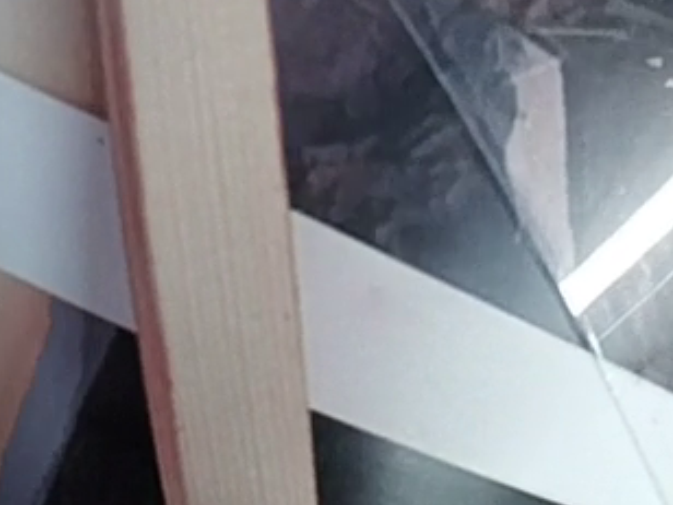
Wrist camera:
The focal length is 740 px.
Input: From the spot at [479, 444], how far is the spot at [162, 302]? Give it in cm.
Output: 5.9 cm
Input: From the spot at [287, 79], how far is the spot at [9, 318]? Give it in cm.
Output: 5.2 cm
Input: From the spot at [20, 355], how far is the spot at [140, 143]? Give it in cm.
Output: 4.4 cm
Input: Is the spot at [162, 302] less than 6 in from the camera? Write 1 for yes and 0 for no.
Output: 1
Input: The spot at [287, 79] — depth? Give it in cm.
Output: 9.8 cm
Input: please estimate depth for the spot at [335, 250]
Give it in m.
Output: 0.103 m
